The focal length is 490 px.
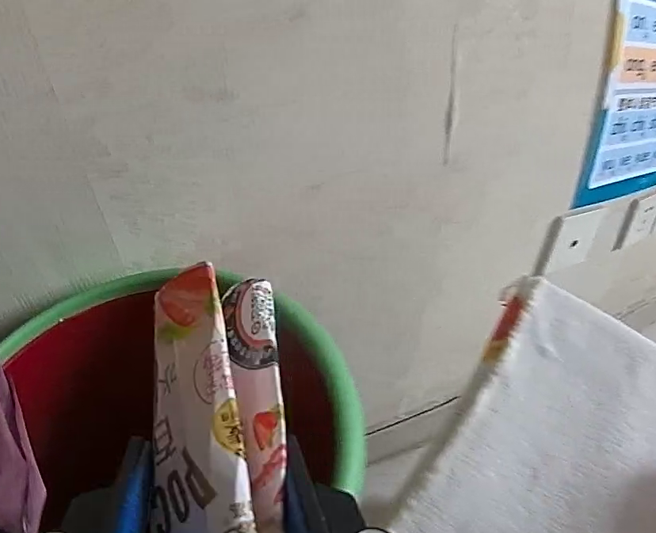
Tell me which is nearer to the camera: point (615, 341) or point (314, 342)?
point (314, 342)

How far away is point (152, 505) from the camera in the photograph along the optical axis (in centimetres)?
9.5

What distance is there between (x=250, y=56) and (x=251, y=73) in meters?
0.011

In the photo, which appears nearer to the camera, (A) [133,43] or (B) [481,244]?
(A) [133,43]

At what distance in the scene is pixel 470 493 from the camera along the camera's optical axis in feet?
0.739

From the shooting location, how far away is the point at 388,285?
0.448 metres

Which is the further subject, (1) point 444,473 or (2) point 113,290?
(2) point 113,290

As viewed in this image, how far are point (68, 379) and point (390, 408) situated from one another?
423mm

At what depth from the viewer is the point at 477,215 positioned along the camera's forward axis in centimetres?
43.7

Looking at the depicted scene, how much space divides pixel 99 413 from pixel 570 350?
1.155 ft

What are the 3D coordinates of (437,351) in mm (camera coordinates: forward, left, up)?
(567, -133, -96)

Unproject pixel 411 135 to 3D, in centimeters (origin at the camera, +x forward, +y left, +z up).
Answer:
(34.9, -6.4, 9.6)

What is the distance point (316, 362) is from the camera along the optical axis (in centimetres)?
24.5

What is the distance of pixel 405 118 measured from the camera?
337 millimetres

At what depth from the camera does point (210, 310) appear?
11.8 centimetres

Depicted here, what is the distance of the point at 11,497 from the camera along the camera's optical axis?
12.4 cm

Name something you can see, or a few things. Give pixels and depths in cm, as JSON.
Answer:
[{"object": "white strawberry-printed snack box", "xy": [217, 466], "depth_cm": 9.1}, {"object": "white mat", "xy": [574, 403], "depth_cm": 26.5}]

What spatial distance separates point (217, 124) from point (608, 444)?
0.996 ft
